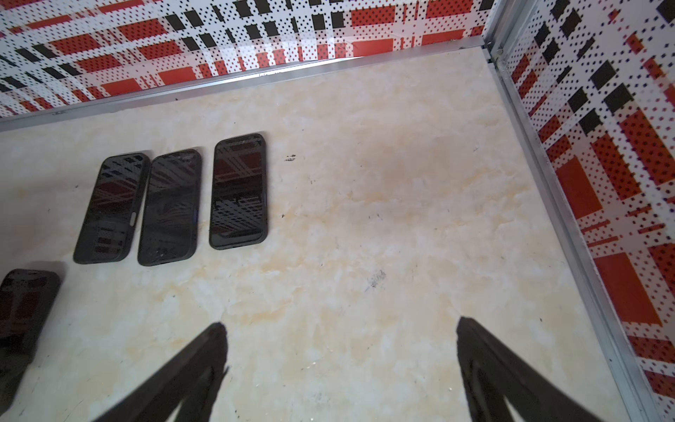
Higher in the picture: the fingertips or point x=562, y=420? The fingertips.
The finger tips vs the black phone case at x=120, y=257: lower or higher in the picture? Lower.
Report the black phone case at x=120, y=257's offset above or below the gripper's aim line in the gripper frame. 10.5 centimetres down.
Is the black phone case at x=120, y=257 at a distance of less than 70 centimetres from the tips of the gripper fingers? Yes.
